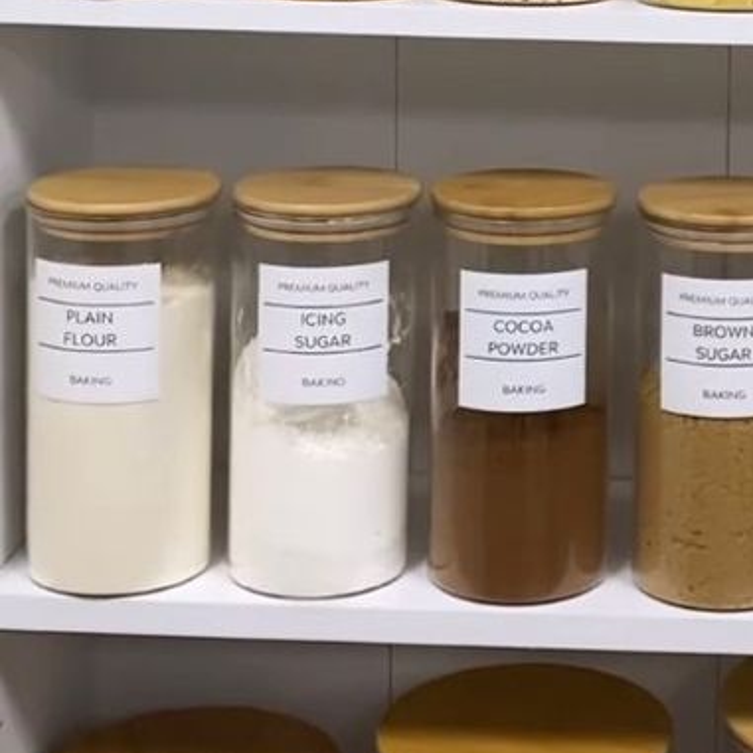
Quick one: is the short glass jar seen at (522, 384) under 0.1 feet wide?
No.
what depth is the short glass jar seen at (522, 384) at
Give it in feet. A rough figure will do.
5 feet.
